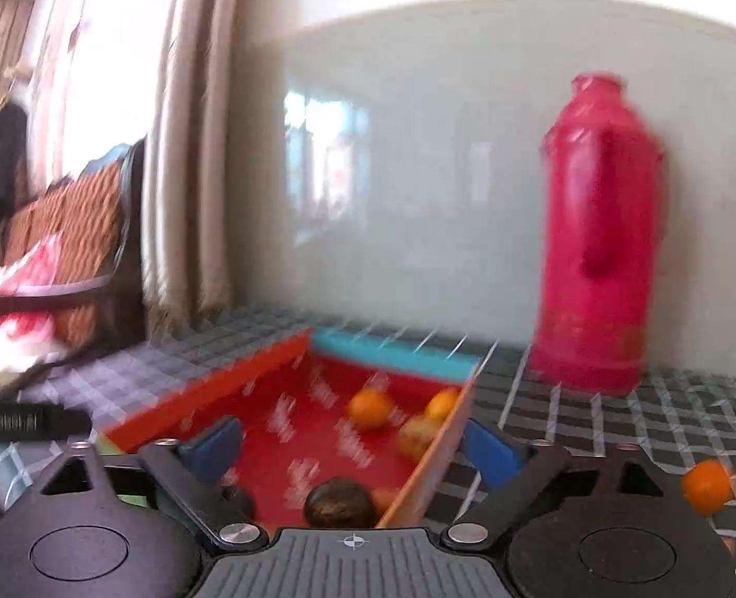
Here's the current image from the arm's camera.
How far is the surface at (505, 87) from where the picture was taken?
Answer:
487 mm.
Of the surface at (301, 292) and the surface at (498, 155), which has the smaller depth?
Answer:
The surface at (498, 155).
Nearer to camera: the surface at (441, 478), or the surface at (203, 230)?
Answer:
The surface at (441, 478).
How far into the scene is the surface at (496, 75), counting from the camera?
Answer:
489 mm.
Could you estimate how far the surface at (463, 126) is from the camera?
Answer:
528 mm.
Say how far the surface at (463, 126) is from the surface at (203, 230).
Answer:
483 mm.
